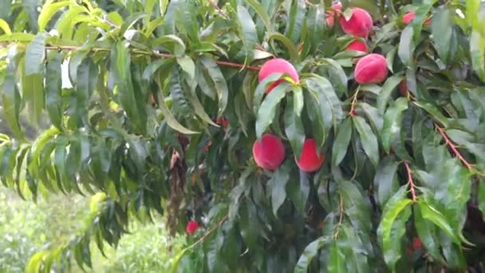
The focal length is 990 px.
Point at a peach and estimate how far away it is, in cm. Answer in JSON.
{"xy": [277, 69], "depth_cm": 175.4}
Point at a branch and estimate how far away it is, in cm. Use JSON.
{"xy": [454, 148], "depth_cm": 167.7}
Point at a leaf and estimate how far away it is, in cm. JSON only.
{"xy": [54, 89], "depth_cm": 169.3}
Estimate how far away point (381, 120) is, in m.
1.723
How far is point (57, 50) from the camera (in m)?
1.727
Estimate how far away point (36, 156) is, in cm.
213.9
